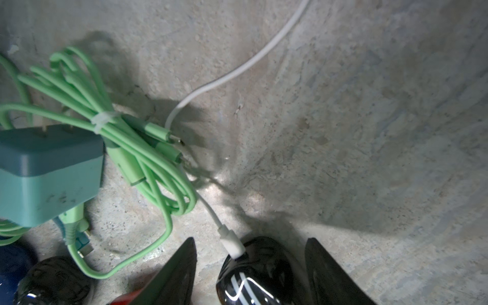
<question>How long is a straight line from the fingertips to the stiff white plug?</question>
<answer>It measures 1.6 cm.</answer>
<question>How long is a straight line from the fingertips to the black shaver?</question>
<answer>It measures 1.4 cm.</answer>
